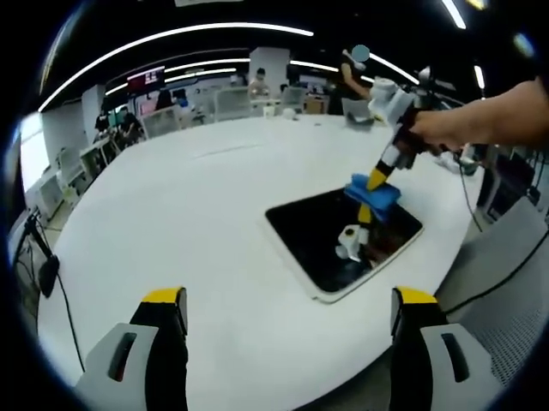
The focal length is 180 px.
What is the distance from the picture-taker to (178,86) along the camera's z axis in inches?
155.45

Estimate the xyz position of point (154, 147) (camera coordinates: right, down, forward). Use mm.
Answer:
(-592, -281, 644)

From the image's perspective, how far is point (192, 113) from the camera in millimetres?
2220

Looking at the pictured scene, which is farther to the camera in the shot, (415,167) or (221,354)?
(415,167)

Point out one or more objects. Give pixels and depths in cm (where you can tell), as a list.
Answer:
- rectangular mirror (329,240)
- round white table (197,214): 27.2 cm
- blue cleaning cloth (374,195): 29.0 cm

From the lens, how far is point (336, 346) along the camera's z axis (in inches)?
4.90

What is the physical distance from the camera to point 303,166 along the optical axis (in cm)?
42.4

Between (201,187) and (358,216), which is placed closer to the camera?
(358,216)

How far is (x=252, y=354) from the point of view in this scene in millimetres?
118

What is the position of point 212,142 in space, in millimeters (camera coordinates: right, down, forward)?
(-267, -247, 608)

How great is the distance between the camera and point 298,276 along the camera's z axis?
0.188m

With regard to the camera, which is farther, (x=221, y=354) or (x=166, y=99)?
(x=166, y=99)

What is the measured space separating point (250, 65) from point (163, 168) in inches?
223.96

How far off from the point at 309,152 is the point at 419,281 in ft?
1.414

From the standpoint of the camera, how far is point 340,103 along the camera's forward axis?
145.6cm

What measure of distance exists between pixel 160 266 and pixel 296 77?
440.8 centimetres

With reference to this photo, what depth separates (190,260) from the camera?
7.82 inches

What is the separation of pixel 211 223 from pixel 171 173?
26.3cm
